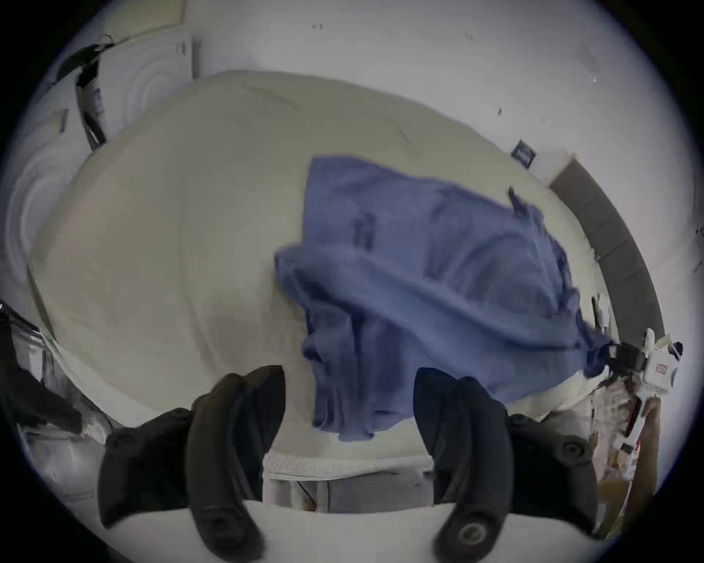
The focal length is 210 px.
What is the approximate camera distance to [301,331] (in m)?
0.16

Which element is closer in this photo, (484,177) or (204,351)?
(204,351)

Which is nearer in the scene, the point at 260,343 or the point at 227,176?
the point at 260,343

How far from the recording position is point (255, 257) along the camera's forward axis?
17.3 cm

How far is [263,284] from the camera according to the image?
0.17 meters

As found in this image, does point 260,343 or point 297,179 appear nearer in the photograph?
point 260,343

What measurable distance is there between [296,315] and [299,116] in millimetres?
378

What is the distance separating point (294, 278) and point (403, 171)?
0.24 m

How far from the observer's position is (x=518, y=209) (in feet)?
1.20

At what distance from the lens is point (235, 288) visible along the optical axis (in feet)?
0.52

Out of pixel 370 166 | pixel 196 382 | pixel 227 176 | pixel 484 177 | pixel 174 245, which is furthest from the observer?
pixel 484 177

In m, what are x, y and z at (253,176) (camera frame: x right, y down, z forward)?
(-0.119, -0.127, 0.212)

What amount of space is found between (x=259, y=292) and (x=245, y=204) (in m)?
0.10

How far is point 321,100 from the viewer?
37.7cm

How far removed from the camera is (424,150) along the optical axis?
0.35 meters

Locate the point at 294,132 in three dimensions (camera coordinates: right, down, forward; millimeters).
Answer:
(-95, -244, 273)

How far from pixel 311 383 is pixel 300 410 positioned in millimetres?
23

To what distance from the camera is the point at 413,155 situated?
0.32 meters

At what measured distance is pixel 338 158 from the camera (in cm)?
25.9

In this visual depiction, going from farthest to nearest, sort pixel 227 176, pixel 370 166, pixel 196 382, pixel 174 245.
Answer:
pixel 370 166, pixel 227 176, pixel 174 245, pixel 196 382

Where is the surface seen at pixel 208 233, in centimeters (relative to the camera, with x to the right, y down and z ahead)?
(-14.2, -4.8, 17.0)

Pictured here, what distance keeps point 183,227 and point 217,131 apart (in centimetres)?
22.3

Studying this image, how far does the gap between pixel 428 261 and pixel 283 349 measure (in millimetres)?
168
